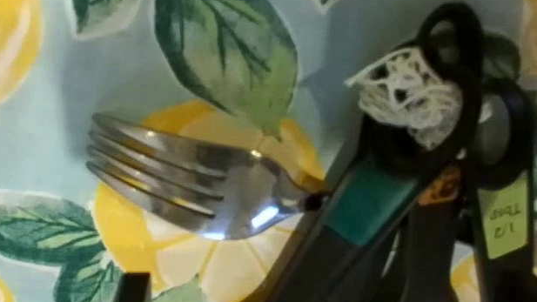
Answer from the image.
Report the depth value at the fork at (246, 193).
18.9 cm
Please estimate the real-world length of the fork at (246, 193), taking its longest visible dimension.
6.8 cm
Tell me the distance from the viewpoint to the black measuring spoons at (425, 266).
20.0 cm
